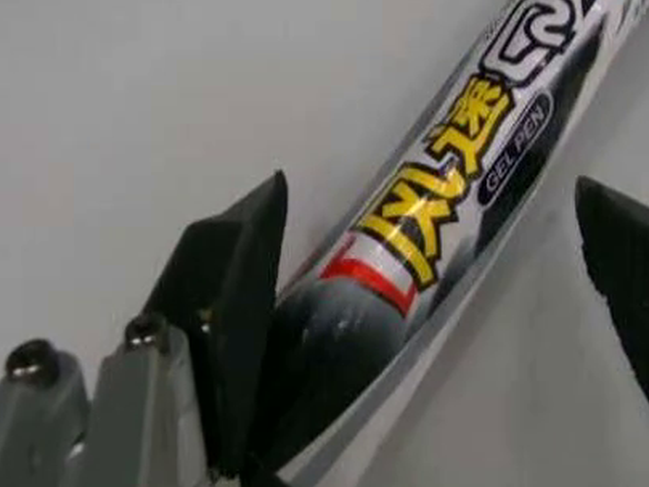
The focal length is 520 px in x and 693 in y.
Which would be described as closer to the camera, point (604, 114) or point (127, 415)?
point (127, 415)

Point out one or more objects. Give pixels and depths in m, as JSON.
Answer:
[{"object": "black gel pen wrapper", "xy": [479, 137], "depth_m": 0.108}]

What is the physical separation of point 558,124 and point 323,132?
0.221 feet

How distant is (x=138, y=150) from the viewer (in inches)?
6.53

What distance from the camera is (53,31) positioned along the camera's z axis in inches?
7.64

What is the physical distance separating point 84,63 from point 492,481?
16.3 cm

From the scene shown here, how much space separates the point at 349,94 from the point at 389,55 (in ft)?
0.053

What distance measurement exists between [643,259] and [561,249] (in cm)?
3.0

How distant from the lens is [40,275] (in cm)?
15.7

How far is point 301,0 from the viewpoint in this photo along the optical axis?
0.175 meters

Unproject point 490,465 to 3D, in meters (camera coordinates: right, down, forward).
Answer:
(0.037, 0.036, 0.113)

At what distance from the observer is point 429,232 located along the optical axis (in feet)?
0.343

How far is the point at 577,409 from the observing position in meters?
0.113

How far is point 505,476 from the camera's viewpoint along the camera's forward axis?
11.2 cm

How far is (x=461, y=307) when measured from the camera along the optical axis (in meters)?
0.115

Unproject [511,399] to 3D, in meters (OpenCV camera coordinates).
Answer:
(0.043, 0.027, 0.117)

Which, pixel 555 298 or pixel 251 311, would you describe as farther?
pixel 555 298

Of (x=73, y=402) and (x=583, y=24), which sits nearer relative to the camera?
(x=73, y=402)
